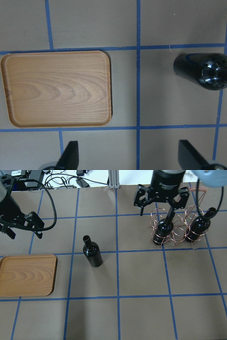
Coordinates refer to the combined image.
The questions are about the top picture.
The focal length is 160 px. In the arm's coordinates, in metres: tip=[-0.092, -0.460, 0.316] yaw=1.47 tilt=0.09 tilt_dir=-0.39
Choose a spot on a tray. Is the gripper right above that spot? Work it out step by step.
Tray: at (58, 88)
Spot straight below the gripper: (121, 84)
Offset right in the picture ≈ -0.186 m
Offset up in the picture ≈ -0.012 m
Picture right, in the arm's axes = (cos(yaw), sin(yaw)) = (cos(1.47), sin(1.47)) = (0.101, 0.995)
Picture up, in the arm's axes = (-sin(yaw), cos(yaw)) = (-0.995, 0.101)
Move = offset right × picture right + offset up × picture up = -0.186 × (0.101, 0.995) + (-0.012) × (-0.995, 0.101) = (-0.007, -0.186) m
New position = tip + move = (-0.092, -0.460) + (-0.007, -0.186) = (-0.099, -0.646) m
Length of the move = √((-0.007)² + (-0.186)²) = 0.186 m
Lined up (within 0.02 m)? 0.186 ≥ 0.02, so no
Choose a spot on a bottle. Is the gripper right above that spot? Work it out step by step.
Bottle: at (202, 70)
Spot straight below the gripper: (121, 84)
Offset right in the picture ≈ 0.151 m
Offset up in the picture ≈ 0.054 m
Picture right, in the arm's axes = (cos(yaw), sin(yaw)) = (cos(1.47), sin(1.47)) = (0.101, 0.995)
Picture up, in the arm's axes = (-sin(yaw), cos(yaw)) = (-0.995, 0.101)
Move = offset right × picture right + offset up × picture up = 0.151 × (0.101, 0.995) + 0.054 × (-0.995, 0.101) = (-0.038, 0.156) m
New position = tip + move = (-0.092, -0.460) + (-0.038, 0.156) = (-0.130, -0.304) m
Length of the move = √((-0.038)² + 0.156²) = 0.161 m
Lined up (within 0.02 m)? 0.161 ≥ 0.02, so no
